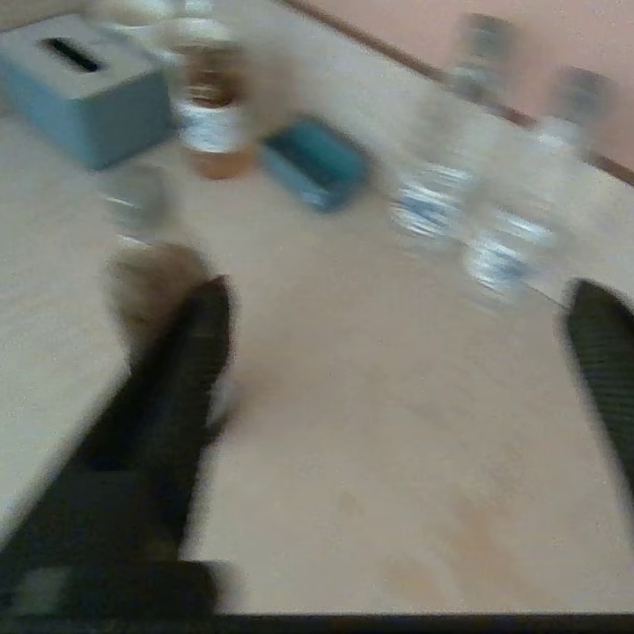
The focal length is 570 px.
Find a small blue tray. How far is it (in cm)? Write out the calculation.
Position in the image: (313, 161)
Endpoints: (291, 191), (336, 131)
Span in pixels = √((336 − 291)² + (191 − 131)²) = 75 px
True span ≈ 8.3 cm
Distance = focal length × true span ÷ span in pixels = 570 × 8.3 ÷ 75 = 63.1 cm
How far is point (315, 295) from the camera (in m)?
0.532
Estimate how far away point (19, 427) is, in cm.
42.7
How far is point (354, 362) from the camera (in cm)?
49.0
